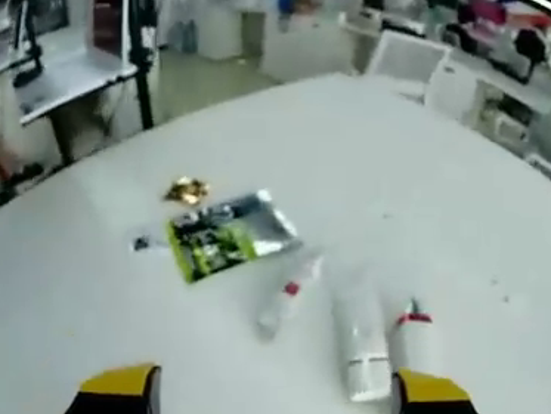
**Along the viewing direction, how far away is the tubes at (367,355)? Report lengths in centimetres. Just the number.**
26.9

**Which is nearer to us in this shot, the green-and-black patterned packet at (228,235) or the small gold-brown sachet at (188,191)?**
green-and-black patterned packet

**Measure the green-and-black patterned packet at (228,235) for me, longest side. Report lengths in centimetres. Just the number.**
15.9

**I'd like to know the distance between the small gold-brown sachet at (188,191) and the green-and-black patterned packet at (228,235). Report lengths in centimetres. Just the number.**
11.6

